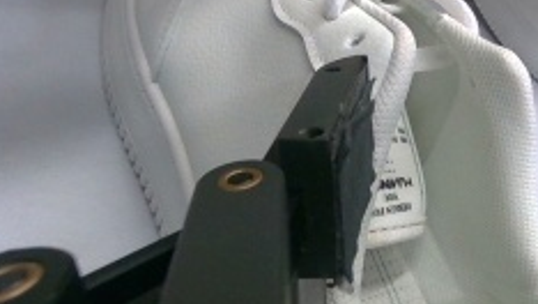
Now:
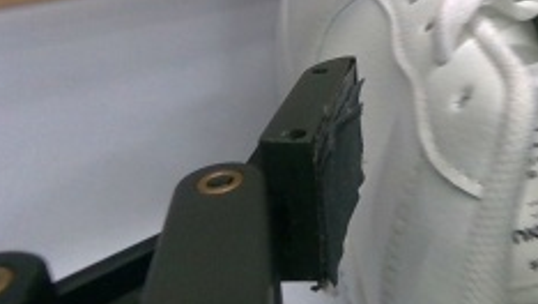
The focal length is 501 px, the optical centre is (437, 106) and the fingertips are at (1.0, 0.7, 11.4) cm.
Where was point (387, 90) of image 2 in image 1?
[262, 44]
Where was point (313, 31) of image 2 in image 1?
out of view
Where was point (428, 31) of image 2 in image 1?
out of view
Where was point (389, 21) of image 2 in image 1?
out of view
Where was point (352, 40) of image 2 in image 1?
[222, 4]
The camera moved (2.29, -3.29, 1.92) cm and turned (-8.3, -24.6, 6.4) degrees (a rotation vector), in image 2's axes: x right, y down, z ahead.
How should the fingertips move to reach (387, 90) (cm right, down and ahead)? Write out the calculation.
Match in image 1: (262, 44)
Lens distortion: small
Corrected for the turn = (262, 44) rotated by (8.3, 24.6, -6.4) degrees = (473, -19)
Shift in y = -19 - 90 = -109 px
Pixels from centre = -19 - 106 = -125 px
Depth = (focal length × move down - pixels from centre × move ahead) / shift = (501 × (-3.29) - (-125) × 1.92) / (-109) = (-1648.29 - (-240)) / (-109) = -1408.29 / (-109) = 12.9 cm
Right of the camera = (x - centre x) × depth / focal length = (387 - 437) × 12.9 / 501 = -1.3 cm
Down from the camera = (y - centre y) × depth / focal length = (90 - 106) × 12.9 / 501 = -0.4 cm
From the fingertips = (right, down, depth) - fingertips = (-1.3, -0.4, 12.9) - (1.0, 0.7, 11.4) = (-2.3, -1.1, 1.5) cm
Between the fingers? no
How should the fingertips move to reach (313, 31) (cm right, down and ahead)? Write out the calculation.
Match in image 1: out of view, so can't triangulate
Depth by eye ≈ 16.5 cm
Right of the camera = (x - centre x) × depth / focal length = (313 - 437) × 16.5 / 501 = -4.1 cm
Down from the camera = (y - centre y) × depth / focal length = (31 - 106) × 16.5 / 501 = -2.5 cm
From the fingertips = (right, down, depth) - fingertips = (-4.1, -2.5, 16.5) - (1.0, 0.7, 11.4) = (-5.1, -3.2, 5.1) cm
Between the fingers? no
